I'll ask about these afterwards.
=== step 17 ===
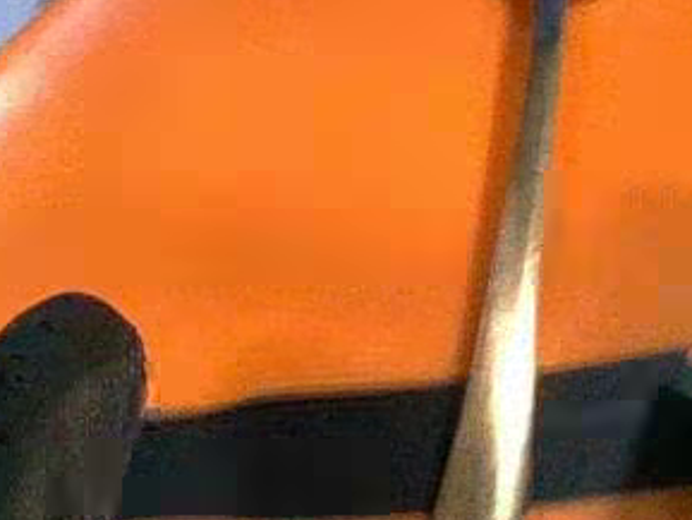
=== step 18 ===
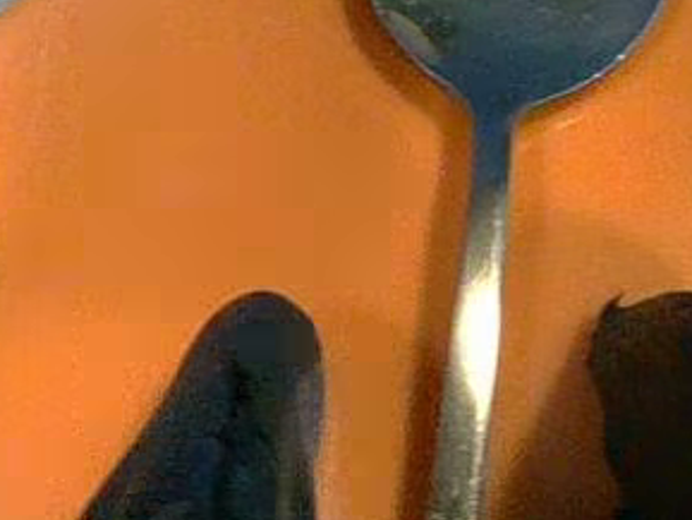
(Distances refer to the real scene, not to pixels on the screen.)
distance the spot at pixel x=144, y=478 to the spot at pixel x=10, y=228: 0.050 m.
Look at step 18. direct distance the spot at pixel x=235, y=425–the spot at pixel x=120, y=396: 0.035 m.
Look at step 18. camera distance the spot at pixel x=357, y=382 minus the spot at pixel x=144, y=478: 0.033 m.
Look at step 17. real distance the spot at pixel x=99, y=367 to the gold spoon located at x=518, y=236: 0.055 m.
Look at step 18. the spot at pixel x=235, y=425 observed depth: 0.077 m.
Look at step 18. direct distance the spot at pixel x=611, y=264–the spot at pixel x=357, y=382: 0.032 m.
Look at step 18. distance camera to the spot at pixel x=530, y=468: 0.099 m.
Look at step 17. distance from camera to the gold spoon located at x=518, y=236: 0.120 m.
